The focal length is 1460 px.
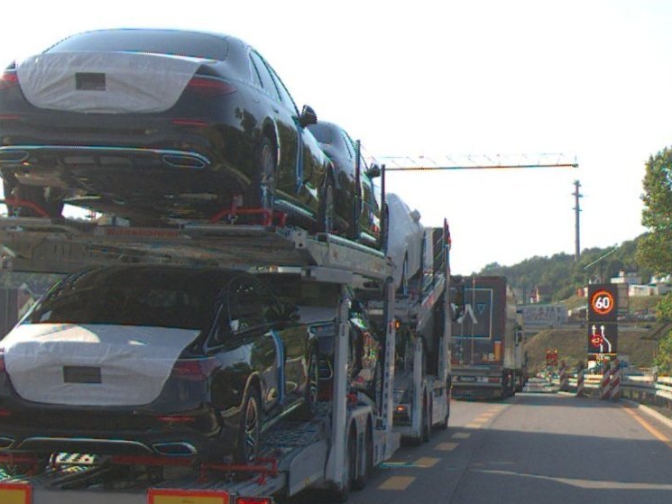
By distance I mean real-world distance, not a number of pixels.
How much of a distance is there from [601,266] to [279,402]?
186 ft

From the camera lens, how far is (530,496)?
15.1 m

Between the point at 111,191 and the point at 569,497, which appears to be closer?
the point at 111,191

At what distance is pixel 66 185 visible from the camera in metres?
10.8

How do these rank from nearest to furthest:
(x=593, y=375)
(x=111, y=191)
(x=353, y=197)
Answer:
(x=111, y=191), (x=353, y=197), (x=593, y=375)

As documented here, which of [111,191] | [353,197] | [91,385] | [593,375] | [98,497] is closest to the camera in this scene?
[91,385]

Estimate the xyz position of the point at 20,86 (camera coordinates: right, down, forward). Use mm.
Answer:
(-2060, -1035, 9967)

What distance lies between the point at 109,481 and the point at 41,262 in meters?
2.00

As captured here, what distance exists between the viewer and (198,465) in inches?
449

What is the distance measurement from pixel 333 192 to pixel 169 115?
458 centimetres

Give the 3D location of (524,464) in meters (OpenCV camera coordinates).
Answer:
(2.51, 2.72, 19.27)

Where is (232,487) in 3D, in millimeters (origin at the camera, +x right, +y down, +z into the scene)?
(-731, 1594, 10407)

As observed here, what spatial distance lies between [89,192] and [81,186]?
99mm

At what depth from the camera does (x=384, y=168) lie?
54.7ft

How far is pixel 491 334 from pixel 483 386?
1745mm

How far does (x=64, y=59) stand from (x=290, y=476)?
11.5ft

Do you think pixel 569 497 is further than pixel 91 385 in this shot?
Yes

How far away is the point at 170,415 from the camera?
9574 millimetres

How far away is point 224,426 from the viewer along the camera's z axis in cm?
999

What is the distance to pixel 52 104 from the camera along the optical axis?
9.96 meters

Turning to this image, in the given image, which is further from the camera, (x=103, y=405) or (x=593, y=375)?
(x=593, y=375)

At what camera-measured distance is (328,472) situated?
1325 centimetres

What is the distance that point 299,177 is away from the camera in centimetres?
1222
